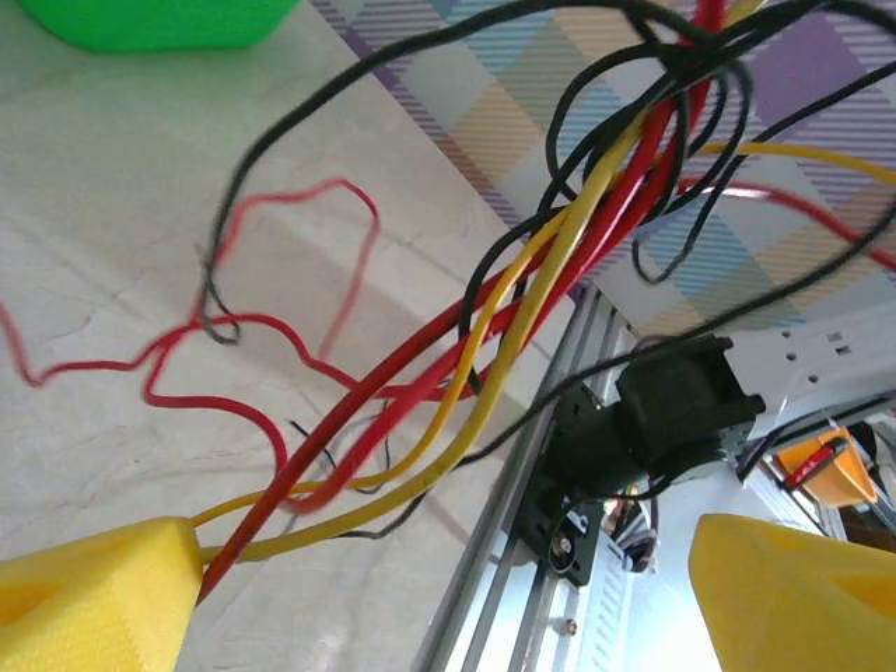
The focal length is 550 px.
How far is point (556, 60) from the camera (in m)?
0.607
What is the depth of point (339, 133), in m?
0.497
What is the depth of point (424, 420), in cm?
37.7
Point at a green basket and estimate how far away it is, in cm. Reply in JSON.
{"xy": [91, 24], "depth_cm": 32.6}
